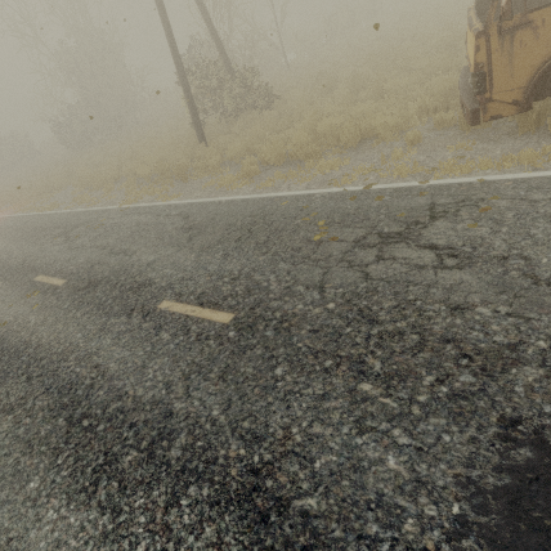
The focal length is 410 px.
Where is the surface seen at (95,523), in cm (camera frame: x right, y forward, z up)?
(-156, 336, -216)

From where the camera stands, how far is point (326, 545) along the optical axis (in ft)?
8.90

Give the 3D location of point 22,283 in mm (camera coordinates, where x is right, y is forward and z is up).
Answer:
(-6000, 9106, -193)

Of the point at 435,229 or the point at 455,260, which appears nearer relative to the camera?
the point at 455,260

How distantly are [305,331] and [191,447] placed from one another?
1671 millimetres

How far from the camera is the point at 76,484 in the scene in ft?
12.4

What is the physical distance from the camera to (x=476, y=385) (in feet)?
11.0

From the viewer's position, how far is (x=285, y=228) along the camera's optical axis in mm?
6873

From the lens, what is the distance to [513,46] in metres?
6.64

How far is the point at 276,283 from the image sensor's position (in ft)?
18.0

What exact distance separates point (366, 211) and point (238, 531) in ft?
15.7

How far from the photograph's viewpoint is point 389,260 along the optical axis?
5114 millimetres

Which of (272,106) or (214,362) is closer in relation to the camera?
(214,362)

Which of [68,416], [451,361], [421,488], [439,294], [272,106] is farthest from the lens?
[272,106]

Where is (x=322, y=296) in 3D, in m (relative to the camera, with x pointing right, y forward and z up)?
(0.53, 4.92, -0.25)

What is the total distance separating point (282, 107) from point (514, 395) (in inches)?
538

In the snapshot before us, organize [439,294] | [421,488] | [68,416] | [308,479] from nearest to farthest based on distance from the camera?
[421,488]
[308,479]
[439,294]
[68,416]

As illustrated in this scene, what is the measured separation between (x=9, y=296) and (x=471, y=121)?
32.2ft

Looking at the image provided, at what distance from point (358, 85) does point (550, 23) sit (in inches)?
300

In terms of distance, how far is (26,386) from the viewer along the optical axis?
5.46 m

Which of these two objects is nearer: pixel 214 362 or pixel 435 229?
pixel 214 362

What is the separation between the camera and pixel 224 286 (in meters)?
5.87
